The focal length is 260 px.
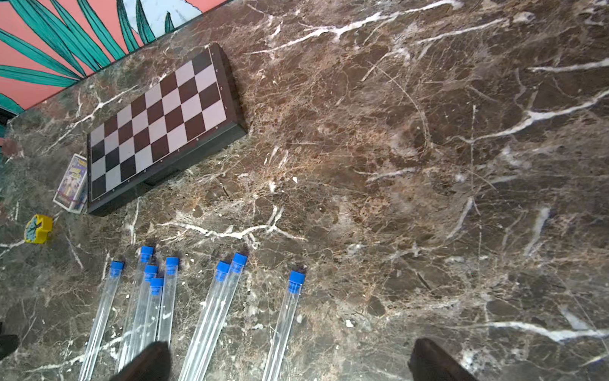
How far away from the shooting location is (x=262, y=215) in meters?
0.31

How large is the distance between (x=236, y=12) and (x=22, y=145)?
577mm

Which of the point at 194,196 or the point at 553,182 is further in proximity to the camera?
the point at 194,196

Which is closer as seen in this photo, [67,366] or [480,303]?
[480,303]

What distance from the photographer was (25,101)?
23.32 inches

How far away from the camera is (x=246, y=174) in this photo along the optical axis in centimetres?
33.4

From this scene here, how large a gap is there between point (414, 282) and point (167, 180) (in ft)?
1.15

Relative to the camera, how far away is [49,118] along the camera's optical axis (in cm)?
53.7

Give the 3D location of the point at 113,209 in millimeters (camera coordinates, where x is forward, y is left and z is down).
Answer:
(387, 307, 30)

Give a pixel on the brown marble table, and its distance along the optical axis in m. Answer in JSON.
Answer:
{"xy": [440, 166], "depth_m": 0.264}

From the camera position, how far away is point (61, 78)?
554mm

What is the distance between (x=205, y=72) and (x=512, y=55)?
36.1cm

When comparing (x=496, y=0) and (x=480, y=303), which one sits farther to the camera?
(x=496, y=0)

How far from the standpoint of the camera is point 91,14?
45.4cm

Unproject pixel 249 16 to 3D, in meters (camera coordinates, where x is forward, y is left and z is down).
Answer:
(0.411, 0.088, -0.255)

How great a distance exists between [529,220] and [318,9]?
34.1cm

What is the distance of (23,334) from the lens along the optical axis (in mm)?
385

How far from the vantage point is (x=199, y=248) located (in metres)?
0.33
